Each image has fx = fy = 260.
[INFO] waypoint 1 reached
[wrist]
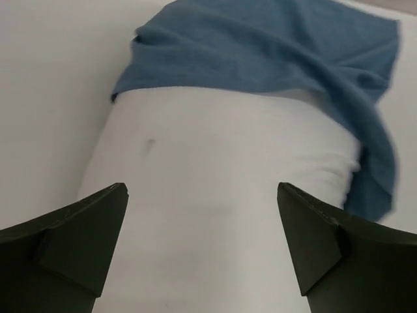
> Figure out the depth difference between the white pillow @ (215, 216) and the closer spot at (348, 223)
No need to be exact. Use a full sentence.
Along the optical axis, the white pillow @ (215, 216) is offset behind the spot at (348, 223) by 13 cm.
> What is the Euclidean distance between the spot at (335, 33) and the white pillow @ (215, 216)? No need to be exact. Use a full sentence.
The direct distance between the spot at (335, 33) and the white pillow @ (215, 216) works out to 47 cm.
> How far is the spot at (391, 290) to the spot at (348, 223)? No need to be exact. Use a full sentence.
Measured point to point, the spot at (391, 290) and the spot at (348, 223) are 3 cm apart.
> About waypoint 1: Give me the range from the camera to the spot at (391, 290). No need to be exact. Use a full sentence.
The image puts the spot at (391, 290) at a depth of 6 cm.
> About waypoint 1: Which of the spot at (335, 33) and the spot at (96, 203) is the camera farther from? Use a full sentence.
Between the spot at (96, 203) and the spot at (335, 33), the one that lies farther from the camera is the spot at (335, 33).
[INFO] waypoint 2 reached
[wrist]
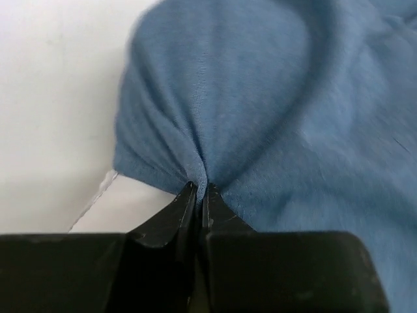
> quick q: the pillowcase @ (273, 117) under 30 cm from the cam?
yep
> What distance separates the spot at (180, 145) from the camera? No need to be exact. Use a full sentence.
Relative to the camera, the spot at (180, 145) sits at a depth of 15 cm.
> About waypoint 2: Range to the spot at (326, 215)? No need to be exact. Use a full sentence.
The depth of the spot at (326, 215) is 18 cm.
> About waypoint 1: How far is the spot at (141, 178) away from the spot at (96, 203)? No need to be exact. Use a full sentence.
The distance from the spot at (141, 178) to the spot at (96, 203) is 12 cm.
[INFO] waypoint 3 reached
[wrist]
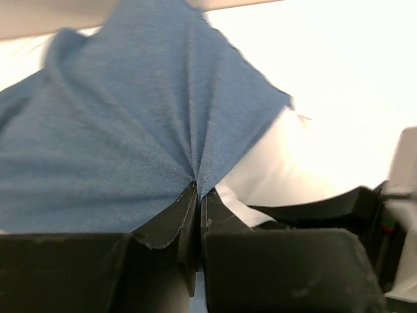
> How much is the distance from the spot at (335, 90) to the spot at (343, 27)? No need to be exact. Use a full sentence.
Taking depth into account, the spot at (335, 90) and the spot at (343, 27) are 16 cm apart.
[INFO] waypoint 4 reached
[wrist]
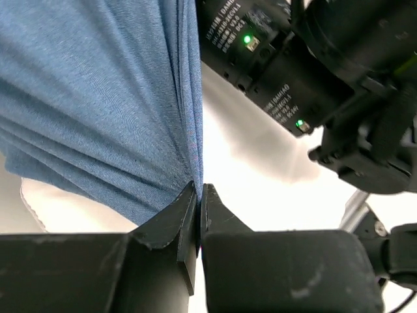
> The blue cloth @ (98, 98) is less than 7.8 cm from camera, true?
nope
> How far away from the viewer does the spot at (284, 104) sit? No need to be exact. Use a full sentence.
The camera sees the spot at (284, 104) at a depth of 17 cm.
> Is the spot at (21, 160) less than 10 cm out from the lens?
nope
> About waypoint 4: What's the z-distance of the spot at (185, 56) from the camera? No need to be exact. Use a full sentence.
From where the picture was taken, the spot at (185, 56) is about 14 cm away.
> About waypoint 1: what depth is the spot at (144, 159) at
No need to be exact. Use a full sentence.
The spot at (144, 159) has a depth from the camera of 23 cm.
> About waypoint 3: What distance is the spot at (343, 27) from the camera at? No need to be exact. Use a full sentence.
The depth of the spot at (343, 27) is 54 cm.
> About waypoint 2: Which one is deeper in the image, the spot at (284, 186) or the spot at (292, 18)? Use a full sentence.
Of the spot at (292, 18) and the spot at (284, 186), the one with the larger depth is the spot at (292, 18).
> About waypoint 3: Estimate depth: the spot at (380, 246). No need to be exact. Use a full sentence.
The z-distance from the camera to the spot at (380, 246) is 14 cm.
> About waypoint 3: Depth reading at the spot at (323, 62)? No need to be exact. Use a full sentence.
In camera coordinates, the spot at (323, 62) has a depth of 50 cm.
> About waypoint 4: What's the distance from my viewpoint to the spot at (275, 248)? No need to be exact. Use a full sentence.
The z-distance from the camera to the spot at (275, 248) is 3 cm.
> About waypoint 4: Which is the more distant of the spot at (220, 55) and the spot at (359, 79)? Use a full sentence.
Between the spot at (220, 55) and the spot at (359, 79), the more distant from the lens is the spot at (220, 55).
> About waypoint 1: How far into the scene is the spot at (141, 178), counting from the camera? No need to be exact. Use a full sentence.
The depth of the spot at (141, 178) is 23 cm.
